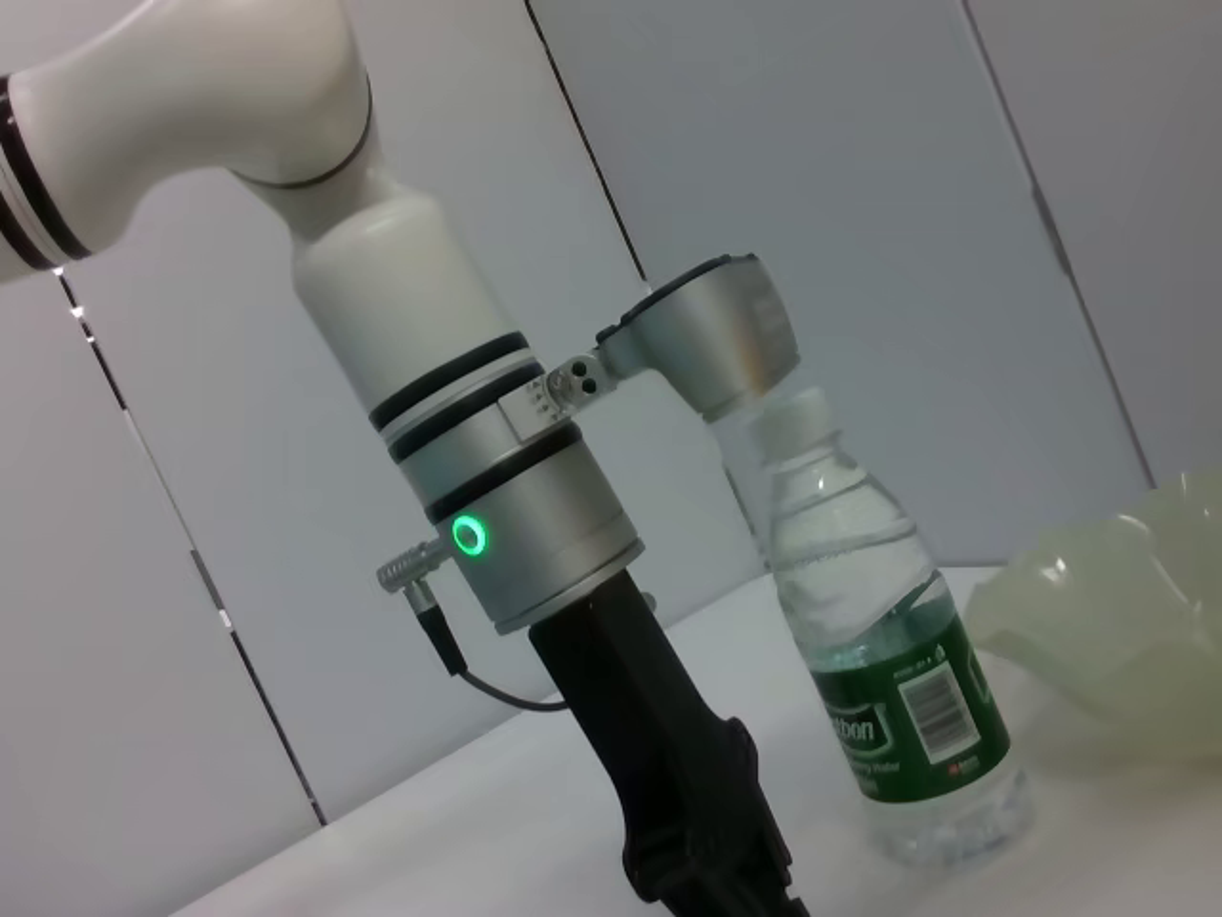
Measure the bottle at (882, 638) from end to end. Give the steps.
True size: about 17.6 cm
Opposite edges: (789, 400), (969, 859)
Size in pixels = sqrt((969 - 789)^2 + (859 - 400)^2) = 493 px
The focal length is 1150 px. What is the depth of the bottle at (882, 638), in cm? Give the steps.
Distance from the camera = focal length * true size / size in pixels = 1150 * 17.6 / 493 = 41.1 cm
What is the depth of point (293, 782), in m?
0.81
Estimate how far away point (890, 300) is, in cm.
71.2
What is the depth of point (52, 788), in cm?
75.2
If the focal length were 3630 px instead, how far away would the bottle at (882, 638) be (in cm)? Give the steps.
Distance from the camera = focal length * true size / size in pixels = 3630 * 17.6 / 493 = 129.6 cm
